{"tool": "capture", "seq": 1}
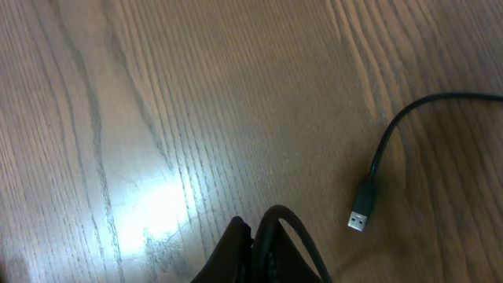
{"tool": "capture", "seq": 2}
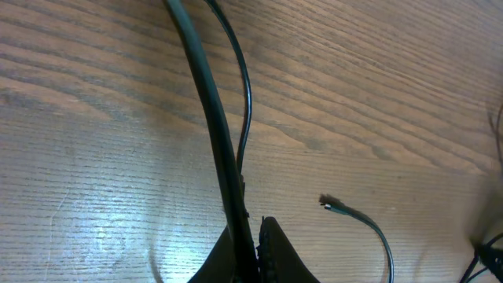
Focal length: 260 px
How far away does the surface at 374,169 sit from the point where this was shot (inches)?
The distance between the lens and the surface at 374,169 is 10.6 inches.
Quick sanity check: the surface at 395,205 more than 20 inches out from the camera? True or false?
false
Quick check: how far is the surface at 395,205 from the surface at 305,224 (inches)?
The surface at 395,205 and the surface at 305,224 sit about 4.6 inches from each other.
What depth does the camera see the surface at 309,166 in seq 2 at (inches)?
Along the camera's viewing axis, the surface at 309,166 in seq 2 is 9.5 inches out.
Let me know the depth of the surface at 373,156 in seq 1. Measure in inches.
The surface at 373,156 in seq 1 sits 8.4 inches from the camera.
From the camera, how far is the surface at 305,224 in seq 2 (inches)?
The surface at 305,224 in seq 2 appears at a camera distance of 9.8 inches.
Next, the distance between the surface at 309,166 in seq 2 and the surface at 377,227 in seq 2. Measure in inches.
As the crow flies, the surface at 309,166 in seq 2 to the surface at 377,227 in seq 2 is 4.6 inches.
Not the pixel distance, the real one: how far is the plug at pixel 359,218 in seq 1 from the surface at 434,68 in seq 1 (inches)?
Between the plug at pixel 359,218 in seq 1 and the surface at 434,68 in seq 1, the distance is 5.6 inches.
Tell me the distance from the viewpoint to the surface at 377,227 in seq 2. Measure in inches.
Relative to the camera, the surface at 377,227 in seq 2 sits at a depth of 11.0 inches.
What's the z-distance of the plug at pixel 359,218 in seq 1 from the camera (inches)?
The camera is separated from the plug at pixel 359,218 in seq 1 by 8.2 inches.
